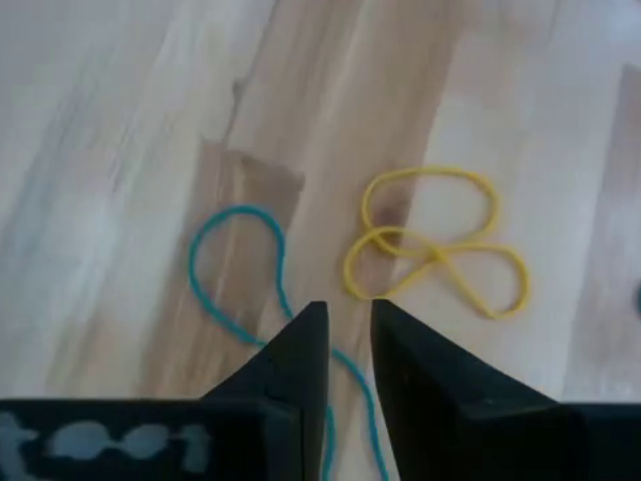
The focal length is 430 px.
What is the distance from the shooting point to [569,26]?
8.26 inches

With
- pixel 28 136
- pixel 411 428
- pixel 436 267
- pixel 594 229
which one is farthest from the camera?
pixel 594 229

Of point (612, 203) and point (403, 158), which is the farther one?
point (612, 203)

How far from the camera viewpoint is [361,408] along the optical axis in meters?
0.160

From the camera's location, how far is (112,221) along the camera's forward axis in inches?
5.71

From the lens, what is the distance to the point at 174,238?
15.0 centimetres

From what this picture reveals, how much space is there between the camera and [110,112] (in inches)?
5.87

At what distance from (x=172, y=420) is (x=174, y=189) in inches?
5.05

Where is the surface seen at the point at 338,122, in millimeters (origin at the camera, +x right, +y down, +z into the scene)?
(7, -47, 171)

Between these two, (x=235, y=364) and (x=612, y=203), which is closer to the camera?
(x=235, y=364)

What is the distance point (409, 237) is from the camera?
17.3 cm

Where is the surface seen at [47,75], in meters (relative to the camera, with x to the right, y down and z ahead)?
(-0.093, -0.056, 0.145)

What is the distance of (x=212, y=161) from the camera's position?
6.16 inches

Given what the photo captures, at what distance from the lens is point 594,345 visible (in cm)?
19.1

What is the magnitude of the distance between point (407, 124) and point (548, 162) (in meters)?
0.070

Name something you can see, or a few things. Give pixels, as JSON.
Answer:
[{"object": "yellow band", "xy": [438, 247]}, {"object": "teal band", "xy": [245, 273]}]

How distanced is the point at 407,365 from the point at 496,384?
0.016m

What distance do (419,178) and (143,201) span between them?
10.7 cm
